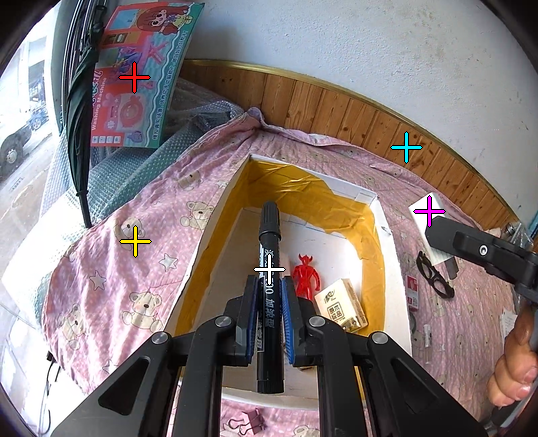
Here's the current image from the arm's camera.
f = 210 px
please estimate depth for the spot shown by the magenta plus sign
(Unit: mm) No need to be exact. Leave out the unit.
97
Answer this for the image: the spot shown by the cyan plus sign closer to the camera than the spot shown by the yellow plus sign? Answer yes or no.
no
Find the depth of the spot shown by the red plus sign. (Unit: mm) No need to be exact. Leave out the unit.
351
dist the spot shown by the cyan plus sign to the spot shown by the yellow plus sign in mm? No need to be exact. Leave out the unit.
806
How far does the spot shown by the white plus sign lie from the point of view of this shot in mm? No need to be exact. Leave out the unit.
124
